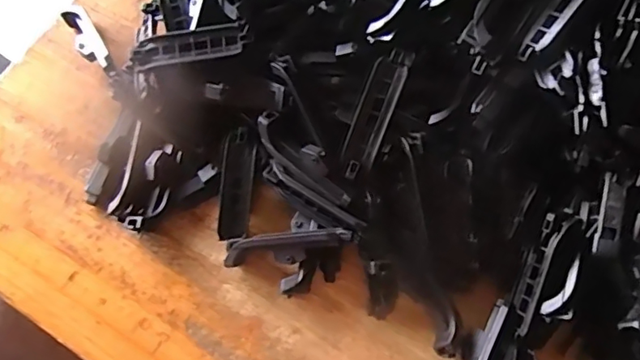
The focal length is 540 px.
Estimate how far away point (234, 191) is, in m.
0.314
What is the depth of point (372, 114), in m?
0.289
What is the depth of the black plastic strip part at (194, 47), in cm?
31.2
